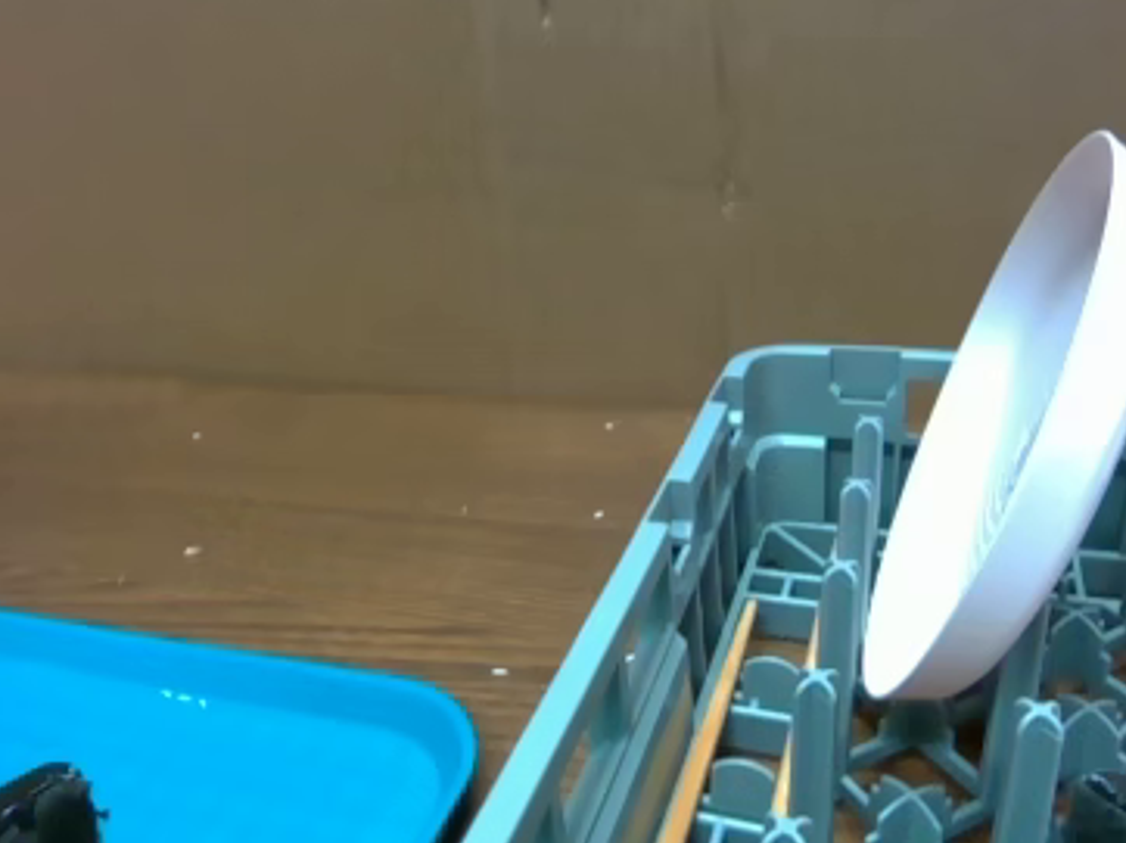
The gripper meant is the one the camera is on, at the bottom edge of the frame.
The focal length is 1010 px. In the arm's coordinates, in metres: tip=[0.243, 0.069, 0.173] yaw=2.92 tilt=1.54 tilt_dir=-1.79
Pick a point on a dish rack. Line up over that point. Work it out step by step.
Dish rack: pixel (660, 570)
Spot straight below the gripper: below the picture
Error right in the picture ≈ 0.018 m
Error up in the picture ≈ 0.187 m
Picture right, in the arm's axes = (cos(yaw), sin(yaw)) = (cos(2.92), sin(2.92)) = (-0.976, 0.220)
Picture up, in the arm's axes = (-sin(yaw), cos(yaw)) = (-0.220, -0.976)
Move = error right × picture right + error up × picture up = 0.018 × (-0.976, 0.220) + 0.187 × (-0.220, -0.976) = (-0.059, -0.179) m
Goal = tip + move = (0.243, 0.069) + (-0.059, -0.179) = (0.184, -0.110) m
Distance to move = √((-0.059)² + (-0.179)²) = 0.188 m
Lined up before moving (within 0.02 m)? 0.188 ≥ 0.02, so no
